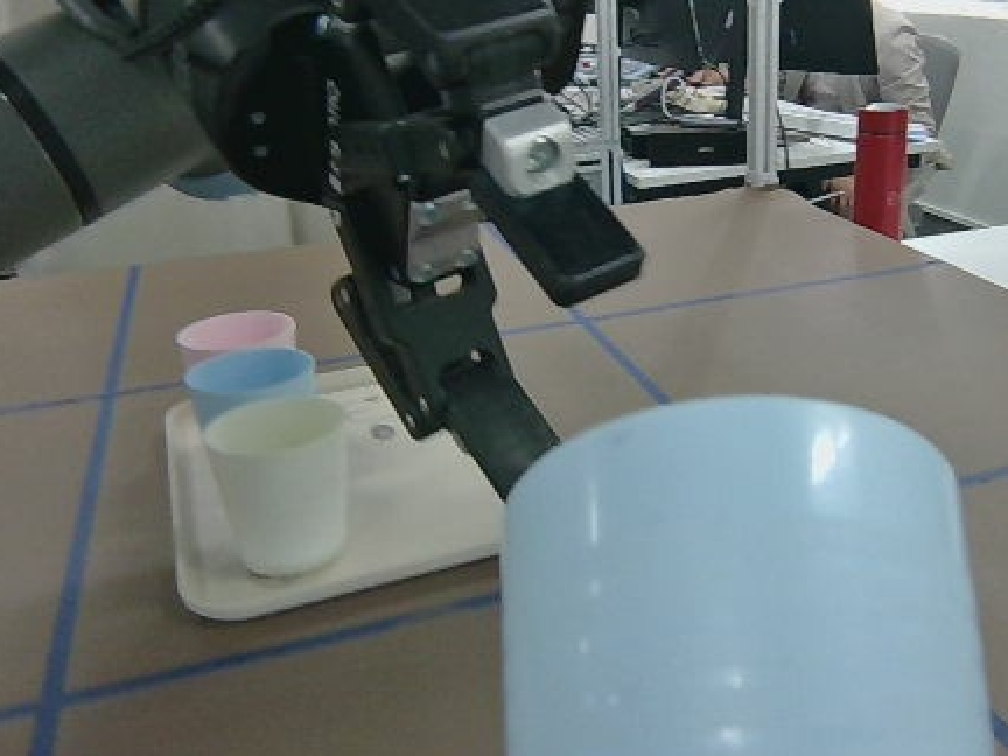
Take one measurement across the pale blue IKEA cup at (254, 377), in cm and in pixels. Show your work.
True size ≈ 7.6 cm
Edges: (192, 397), (314, 359)
Size in pixels = √((314 − 192)² + (397 − 359)²) = 128 px
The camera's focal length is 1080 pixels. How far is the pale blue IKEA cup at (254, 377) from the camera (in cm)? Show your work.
Distance from the camera = focal length × true size / size in pixels = 1080 × 7.6 / 128 = 64.1 cm
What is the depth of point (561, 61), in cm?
37.1
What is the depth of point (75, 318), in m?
1.045
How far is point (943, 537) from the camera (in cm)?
14.7
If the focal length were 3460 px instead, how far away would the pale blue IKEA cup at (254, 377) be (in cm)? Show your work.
Distance from the camera = focal length × true size / size in pixels = 3460 × 7.6 / 128 = 205.4 cm
